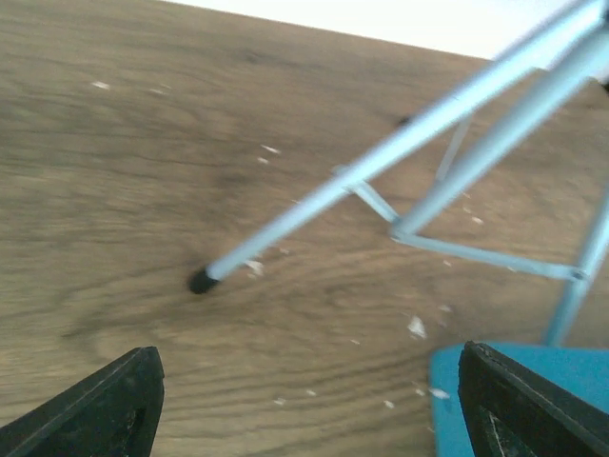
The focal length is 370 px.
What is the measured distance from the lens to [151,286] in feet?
0.984

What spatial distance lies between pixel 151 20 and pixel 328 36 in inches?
9.57

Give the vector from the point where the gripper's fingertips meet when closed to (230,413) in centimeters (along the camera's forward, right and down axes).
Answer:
(17.8, -5.8, 9.9)

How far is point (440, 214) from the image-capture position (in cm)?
43.8

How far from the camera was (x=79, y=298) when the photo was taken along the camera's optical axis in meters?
0.279

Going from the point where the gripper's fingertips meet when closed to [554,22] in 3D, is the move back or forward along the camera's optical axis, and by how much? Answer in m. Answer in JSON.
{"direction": "forward", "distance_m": 0.074}

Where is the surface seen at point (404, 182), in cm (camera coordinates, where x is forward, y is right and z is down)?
(44.6, 11.5, -5.9)

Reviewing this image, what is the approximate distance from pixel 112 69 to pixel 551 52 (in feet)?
1.317

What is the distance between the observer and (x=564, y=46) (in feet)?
0.562

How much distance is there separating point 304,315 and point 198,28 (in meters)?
0.385

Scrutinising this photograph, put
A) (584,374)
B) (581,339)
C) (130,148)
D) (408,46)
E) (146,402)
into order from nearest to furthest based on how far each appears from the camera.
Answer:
(146,402) < (584,374) < (130,148) < (581,339) < (408,46)

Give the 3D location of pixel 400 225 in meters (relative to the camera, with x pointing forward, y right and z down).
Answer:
(0.347, 0.085, -0.006)

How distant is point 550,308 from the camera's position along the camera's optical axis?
0.418 m

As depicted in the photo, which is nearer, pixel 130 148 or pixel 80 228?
pixel 80 228

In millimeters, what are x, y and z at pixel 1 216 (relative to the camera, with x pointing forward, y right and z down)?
(290, -242, -12)

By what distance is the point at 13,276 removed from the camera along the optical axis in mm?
273

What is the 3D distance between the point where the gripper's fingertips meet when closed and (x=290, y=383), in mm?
220

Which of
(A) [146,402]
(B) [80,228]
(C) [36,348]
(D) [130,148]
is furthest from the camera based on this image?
(D) [130,148]

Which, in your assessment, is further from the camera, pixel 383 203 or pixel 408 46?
pixel 408 46

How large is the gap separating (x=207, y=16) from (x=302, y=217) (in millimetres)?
382

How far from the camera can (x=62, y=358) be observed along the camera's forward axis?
0.258 metres

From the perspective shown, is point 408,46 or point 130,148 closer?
point 130,148

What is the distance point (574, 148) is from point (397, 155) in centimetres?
55.6

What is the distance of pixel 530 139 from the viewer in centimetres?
57.7

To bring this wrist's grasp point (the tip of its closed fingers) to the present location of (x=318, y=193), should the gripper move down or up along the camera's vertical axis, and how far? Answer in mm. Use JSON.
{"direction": "up", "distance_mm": 59}

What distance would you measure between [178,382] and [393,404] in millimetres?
176

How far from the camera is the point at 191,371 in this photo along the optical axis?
27.9 centimetres
